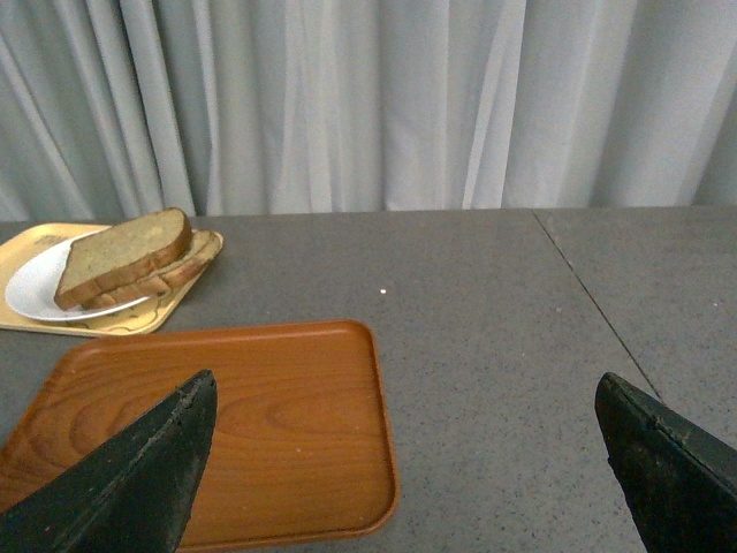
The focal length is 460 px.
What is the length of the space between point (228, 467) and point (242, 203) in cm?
46.4

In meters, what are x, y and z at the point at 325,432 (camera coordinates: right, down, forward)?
(-0.035, 0.122, 0.372)

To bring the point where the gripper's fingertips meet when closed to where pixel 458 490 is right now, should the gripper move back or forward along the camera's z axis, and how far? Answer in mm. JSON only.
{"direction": "forward", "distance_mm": 231}

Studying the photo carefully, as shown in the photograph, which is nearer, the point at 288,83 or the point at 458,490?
the point at 458,490

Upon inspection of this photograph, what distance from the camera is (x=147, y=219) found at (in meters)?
0.537

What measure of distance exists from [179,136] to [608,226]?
640 mm

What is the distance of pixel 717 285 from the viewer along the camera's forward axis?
54.1 cm

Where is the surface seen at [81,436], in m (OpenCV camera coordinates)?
(-0.236, 0.126, 0.373)

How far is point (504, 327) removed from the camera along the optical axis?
48.2 centimetres

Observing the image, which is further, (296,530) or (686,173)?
(686,173)

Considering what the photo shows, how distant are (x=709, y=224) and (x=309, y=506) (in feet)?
2.300

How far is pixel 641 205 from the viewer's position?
2.363 feet

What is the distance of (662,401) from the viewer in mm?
397

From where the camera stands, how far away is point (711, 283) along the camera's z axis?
21.41 inches

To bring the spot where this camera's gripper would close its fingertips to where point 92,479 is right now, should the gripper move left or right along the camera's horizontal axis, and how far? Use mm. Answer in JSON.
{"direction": "left", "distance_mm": 48}

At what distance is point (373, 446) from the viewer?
361mm

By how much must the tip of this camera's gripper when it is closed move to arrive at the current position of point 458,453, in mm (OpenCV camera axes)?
(62, 111, 256)

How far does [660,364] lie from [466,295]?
20.2 cm

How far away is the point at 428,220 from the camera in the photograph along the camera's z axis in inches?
27.61

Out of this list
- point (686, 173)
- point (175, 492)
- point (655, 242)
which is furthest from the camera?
point (686, 173)

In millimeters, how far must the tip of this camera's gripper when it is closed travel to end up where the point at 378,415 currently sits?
299

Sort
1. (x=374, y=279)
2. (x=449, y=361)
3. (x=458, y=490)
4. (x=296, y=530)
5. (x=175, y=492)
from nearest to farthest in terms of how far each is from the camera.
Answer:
(x=175, y=492)
(x=296, y=530)
(x=458, y=490)
(x=449, y=361)
(x=374, y=279)

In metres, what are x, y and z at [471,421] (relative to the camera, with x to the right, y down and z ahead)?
(0.086, 0.116, 0.383)

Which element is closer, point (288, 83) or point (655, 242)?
point (288, 83)

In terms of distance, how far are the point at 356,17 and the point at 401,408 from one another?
18.89 inches

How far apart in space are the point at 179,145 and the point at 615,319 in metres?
0.610

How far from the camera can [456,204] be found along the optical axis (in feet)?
2.314
